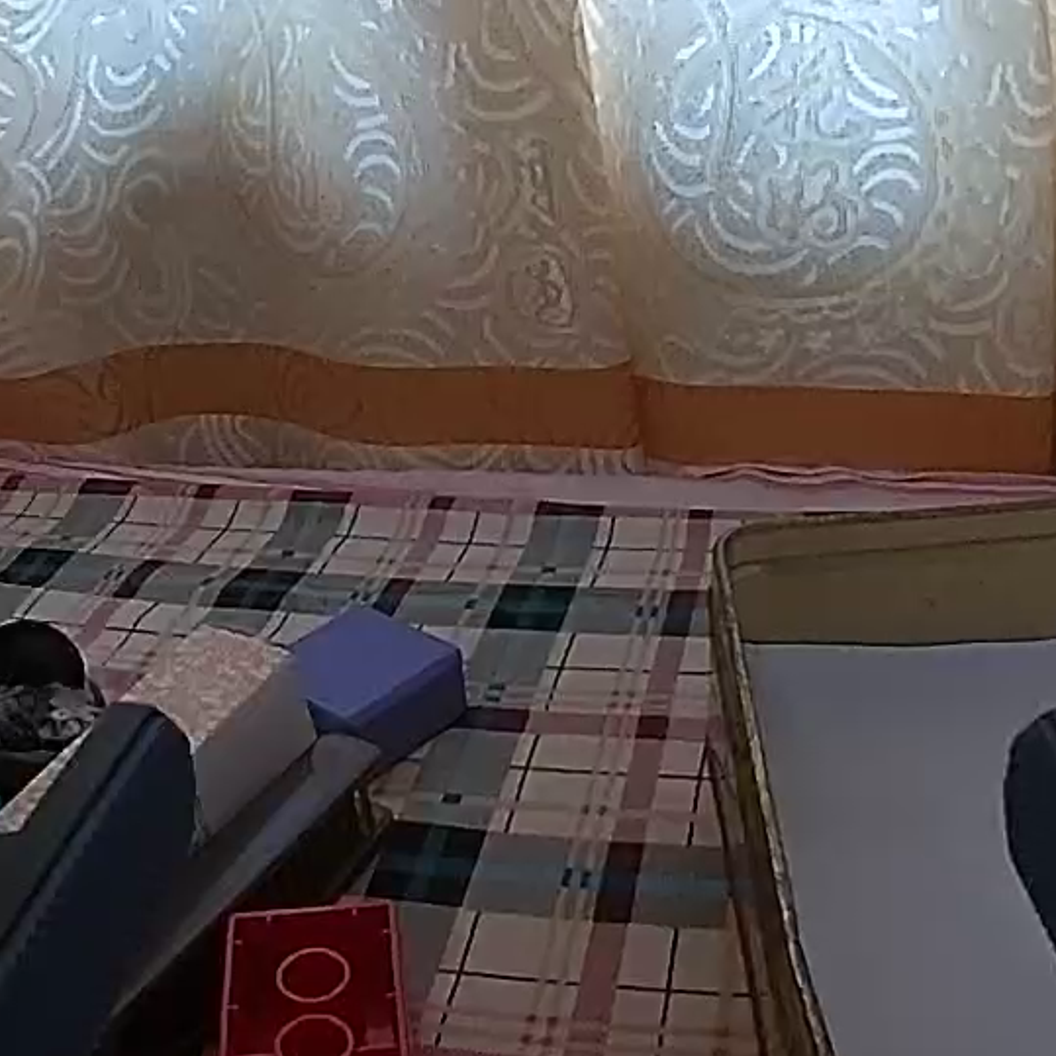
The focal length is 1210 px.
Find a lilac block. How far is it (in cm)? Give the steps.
Position in the image: (388, 684)
Edges: (295, 644), (457, 719)
Size in pixels = √((457 - 295)² + (719 - 644)²) = 179 px
Real size ≈ 4.4 cm
Distance = focal length × real size / size in pixels = 1210 × 4.4 / 179 = 29.7 cm
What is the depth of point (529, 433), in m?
0.42
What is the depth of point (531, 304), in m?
0.40
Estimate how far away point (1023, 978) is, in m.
0.19
